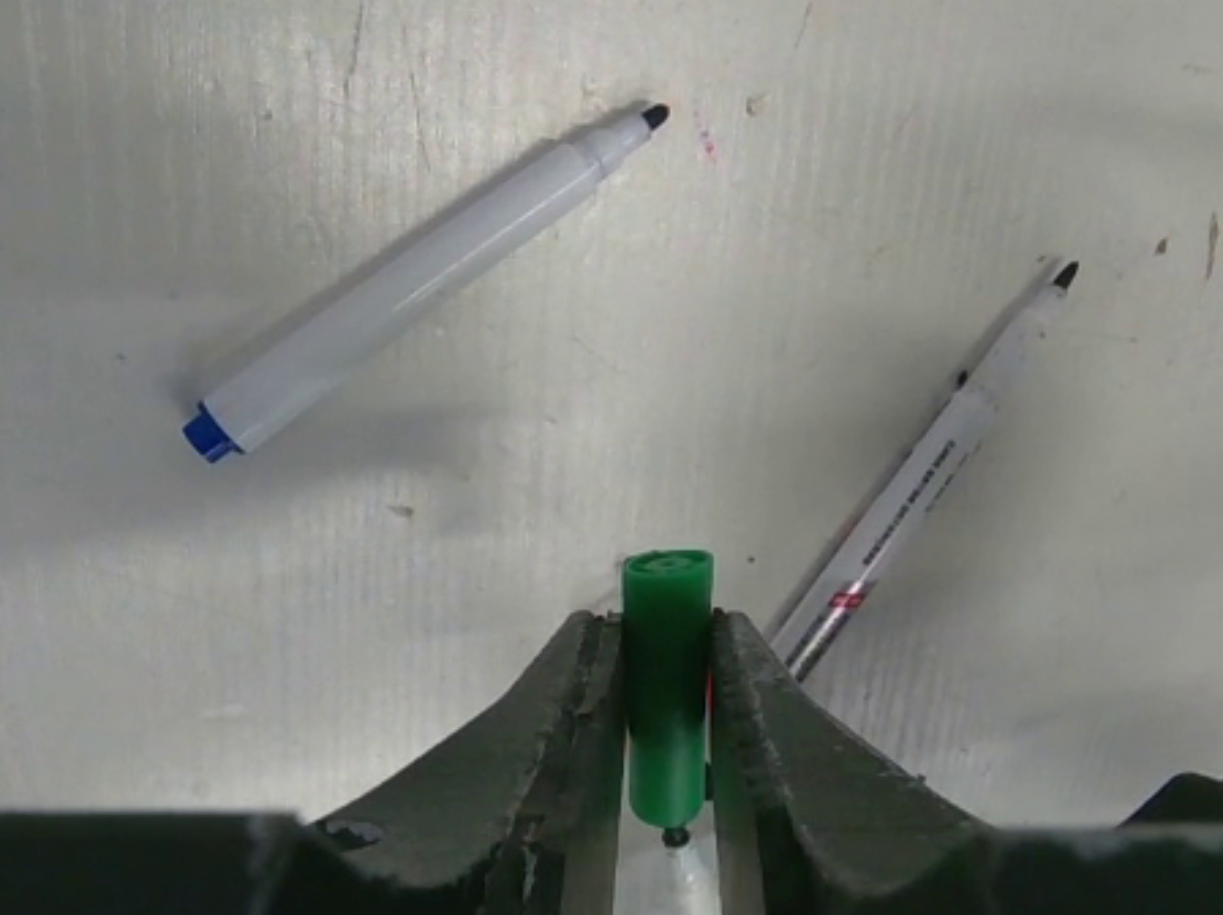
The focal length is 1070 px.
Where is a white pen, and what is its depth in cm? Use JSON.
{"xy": [382, 300], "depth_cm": 15.8}
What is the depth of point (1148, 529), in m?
0.269
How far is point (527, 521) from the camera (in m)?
0.189
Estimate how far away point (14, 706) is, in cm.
16.1
